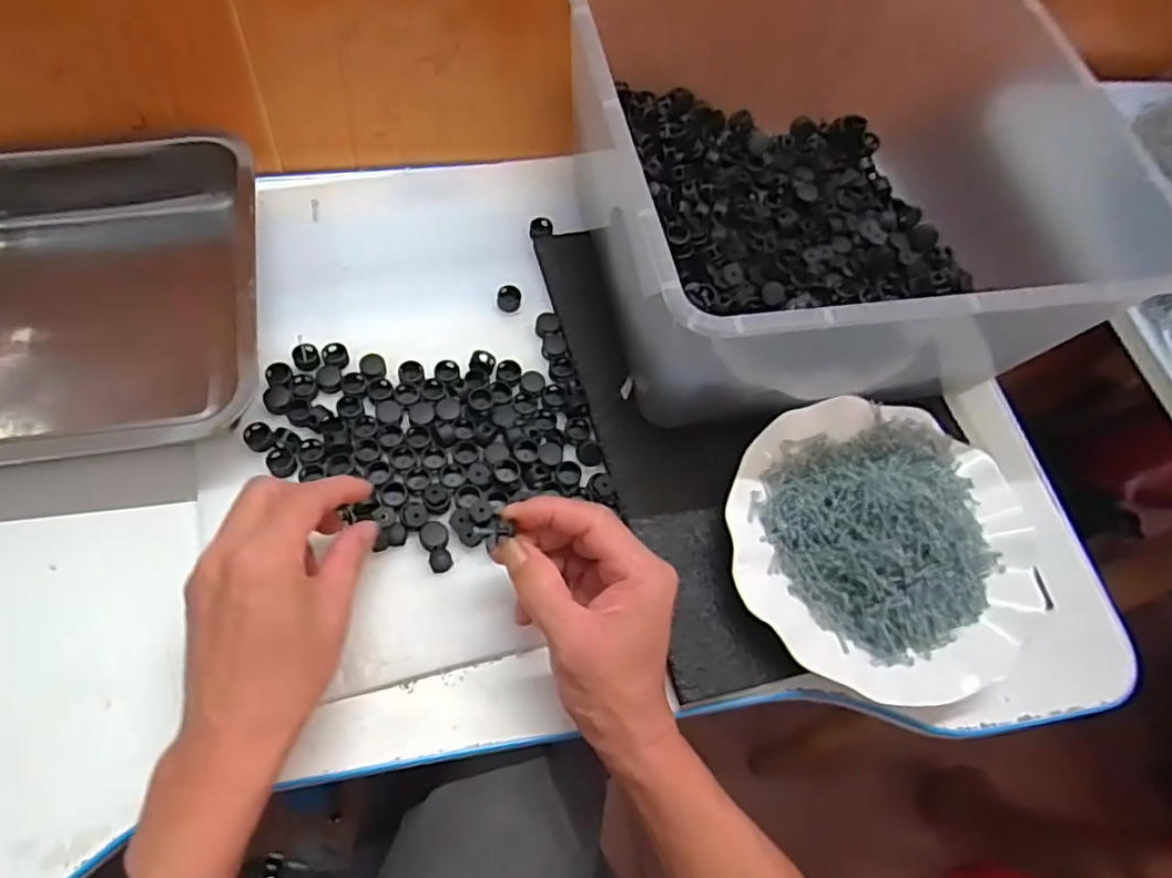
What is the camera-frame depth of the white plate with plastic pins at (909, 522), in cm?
40.2
